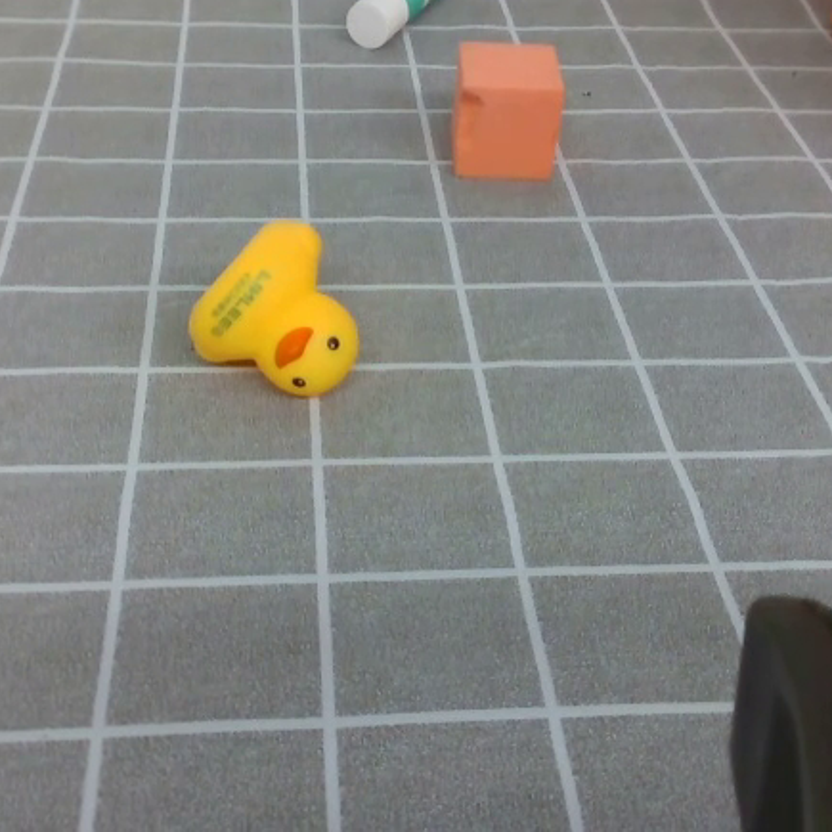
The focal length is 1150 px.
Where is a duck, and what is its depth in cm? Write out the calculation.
Position in the image: (264, 314)
Opposite edges: (226, 266), (348, 371)
Span in the image = sqrt((348 - 226)**2 + (371 - 266)**2) = 161 px
Physical span ~ 4.5 cm
Depth = focal length * physical span / span in the image = 1150 * 4.5 / 161 = 32.1 cm
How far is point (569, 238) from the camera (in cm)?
40.4
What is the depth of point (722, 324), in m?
0.369
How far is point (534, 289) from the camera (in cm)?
38.0
